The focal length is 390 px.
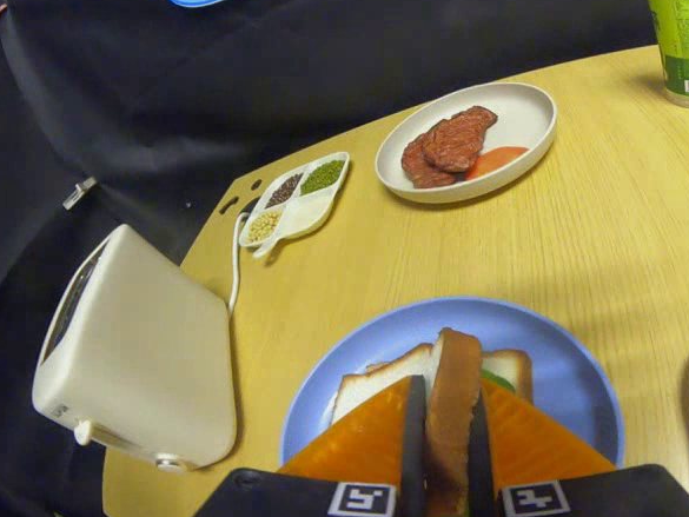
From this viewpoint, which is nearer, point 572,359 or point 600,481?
point 600,481

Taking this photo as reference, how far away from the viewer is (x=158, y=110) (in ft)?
2.324

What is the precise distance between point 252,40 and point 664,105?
1.980 feet

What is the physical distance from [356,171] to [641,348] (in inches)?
15.95

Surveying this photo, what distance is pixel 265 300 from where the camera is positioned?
40.6cm

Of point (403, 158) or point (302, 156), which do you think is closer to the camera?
point (403, 158)

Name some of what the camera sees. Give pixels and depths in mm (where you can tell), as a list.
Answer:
- blue plate (570, 377): 171 mm
- bread slice (381, 377)
- white toaster (140, 353): 262 mm

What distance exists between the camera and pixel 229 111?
2.221ft

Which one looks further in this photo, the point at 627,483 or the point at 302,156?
the point at 302,156

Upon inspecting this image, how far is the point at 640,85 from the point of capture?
0.953 feet

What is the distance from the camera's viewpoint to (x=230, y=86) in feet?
2.053

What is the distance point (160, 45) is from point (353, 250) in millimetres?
614

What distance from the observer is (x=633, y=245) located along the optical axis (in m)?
0.202

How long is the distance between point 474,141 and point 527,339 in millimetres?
242

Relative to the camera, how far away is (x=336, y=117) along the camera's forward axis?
0.633m

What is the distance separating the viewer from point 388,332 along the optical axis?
0.254 meters

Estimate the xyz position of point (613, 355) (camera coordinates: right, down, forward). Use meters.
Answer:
(0.144, 0.066, 0.170)

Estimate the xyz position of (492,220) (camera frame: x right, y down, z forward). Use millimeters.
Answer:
(119, -35, 294)
